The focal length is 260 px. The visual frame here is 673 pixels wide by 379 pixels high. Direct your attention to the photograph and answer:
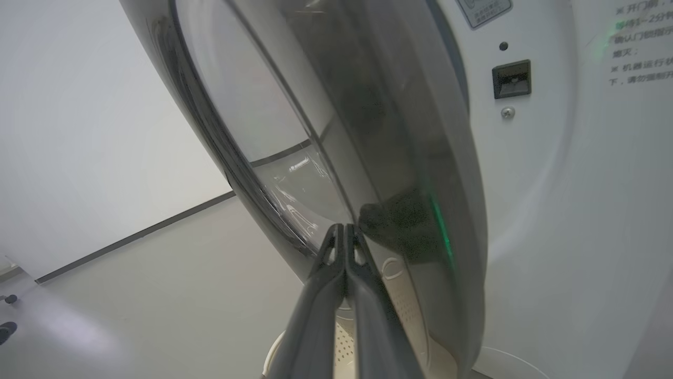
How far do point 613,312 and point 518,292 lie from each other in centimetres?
6.1

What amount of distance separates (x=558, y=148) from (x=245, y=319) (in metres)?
0.735

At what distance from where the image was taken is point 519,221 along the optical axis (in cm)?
18.5

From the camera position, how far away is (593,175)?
5.40 inches

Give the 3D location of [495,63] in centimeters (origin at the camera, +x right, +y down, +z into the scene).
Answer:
(9.4, -7.4, 14.9)

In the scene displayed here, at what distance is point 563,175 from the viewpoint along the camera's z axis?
0.486 feet

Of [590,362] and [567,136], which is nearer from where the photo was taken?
[567,136]

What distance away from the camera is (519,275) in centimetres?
20.5

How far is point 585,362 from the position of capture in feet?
0.700

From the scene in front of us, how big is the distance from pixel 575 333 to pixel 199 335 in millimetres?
789

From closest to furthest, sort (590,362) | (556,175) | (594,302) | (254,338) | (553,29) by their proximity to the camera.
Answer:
(553,29) → (556,175) → (594,302) → (590,362) → (254,338)

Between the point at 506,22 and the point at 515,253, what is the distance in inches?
6.40

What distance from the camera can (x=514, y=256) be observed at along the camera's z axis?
7.88 inches

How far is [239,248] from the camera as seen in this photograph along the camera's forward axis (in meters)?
0.988

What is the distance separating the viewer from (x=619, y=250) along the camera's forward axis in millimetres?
149

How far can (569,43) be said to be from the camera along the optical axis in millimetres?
116

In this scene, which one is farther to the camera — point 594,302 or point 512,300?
point 512,300

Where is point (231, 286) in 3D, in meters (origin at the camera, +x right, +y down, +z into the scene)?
(-0.338, 0.315, 0.813)

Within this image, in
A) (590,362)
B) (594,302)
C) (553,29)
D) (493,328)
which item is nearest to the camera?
(553,29)

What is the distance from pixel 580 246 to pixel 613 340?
9.8 cm

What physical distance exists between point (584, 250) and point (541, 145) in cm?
7.8

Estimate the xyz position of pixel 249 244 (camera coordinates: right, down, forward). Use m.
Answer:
(-0.338, 0.218, 0.992)
